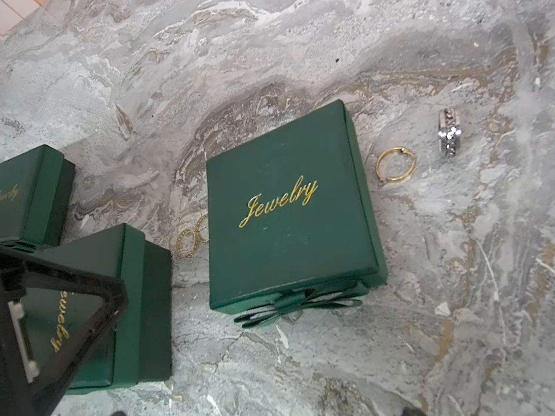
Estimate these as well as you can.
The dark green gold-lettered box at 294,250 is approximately 86 mm in width.
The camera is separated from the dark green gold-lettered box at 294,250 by 161 mm.
